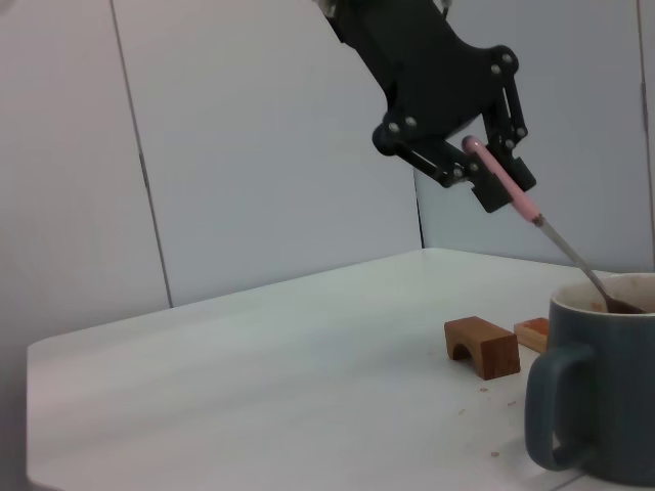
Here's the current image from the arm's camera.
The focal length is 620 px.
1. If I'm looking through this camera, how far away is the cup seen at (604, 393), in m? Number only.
0.300
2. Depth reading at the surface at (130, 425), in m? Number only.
0.467
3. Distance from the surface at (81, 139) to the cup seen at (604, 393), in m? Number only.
0.684
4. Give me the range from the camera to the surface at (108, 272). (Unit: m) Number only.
0.808
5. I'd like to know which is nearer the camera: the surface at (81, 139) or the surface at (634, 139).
surface at (634, 139)
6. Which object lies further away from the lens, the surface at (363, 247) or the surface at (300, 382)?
surface at (363, 247)
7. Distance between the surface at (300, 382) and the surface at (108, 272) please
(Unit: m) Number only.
0.410
